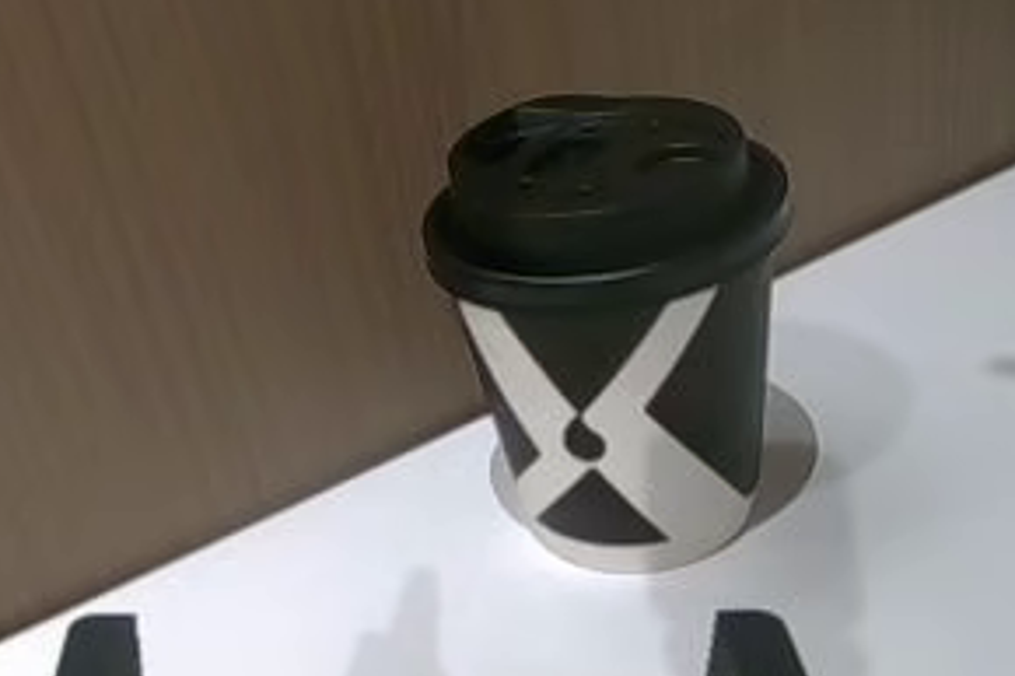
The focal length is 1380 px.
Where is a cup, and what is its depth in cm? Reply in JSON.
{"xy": [614, 352], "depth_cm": 31.4}
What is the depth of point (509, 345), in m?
0.326
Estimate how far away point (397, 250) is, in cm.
41.0
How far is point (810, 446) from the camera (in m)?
0.391
